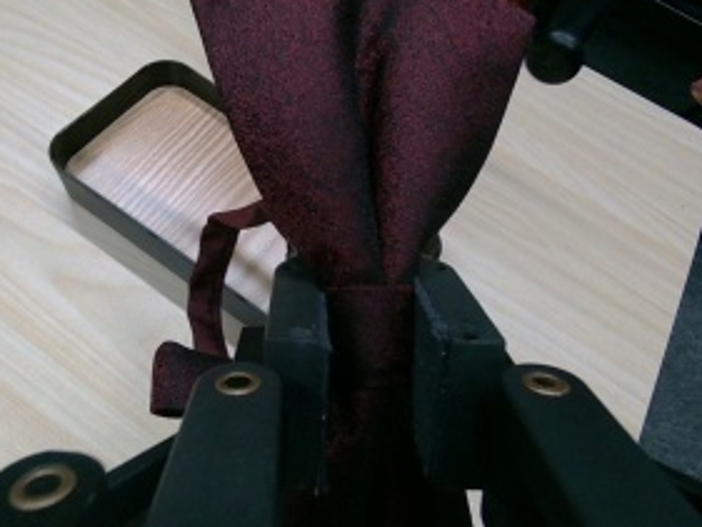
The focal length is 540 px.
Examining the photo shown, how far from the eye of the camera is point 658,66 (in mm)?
1418

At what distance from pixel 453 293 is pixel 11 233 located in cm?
27.2

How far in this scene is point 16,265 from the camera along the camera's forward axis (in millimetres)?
269

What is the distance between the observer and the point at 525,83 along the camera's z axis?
40.4 centimetres

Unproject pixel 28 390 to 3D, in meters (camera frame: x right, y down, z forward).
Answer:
(-0.153, 0.060, 0.245)

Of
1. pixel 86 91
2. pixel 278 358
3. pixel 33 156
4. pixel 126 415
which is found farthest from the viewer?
pixel 86 91

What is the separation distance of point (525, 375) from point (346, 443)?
0.109 ft

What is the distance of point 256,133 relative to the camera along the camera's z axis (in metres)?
0.091

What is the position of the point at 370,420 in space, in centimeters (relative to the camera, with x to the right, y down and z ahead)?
(0.3, 2.7, 9.2)

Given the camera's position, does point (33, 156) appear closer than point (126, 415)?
No

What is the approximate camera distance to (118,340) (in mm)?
264

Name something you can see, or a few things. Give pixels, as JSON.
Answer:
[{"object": "dark red bow tie", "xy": [358, 103]}]

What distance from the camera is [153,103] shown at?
320 millimetres

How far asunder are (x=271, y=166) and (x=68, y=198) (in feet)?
0.813

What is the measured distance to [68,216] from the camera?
0.288 metres

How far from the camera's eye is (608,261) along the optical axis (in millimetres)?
346

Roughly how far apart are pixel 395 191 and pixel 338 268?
1.6cm
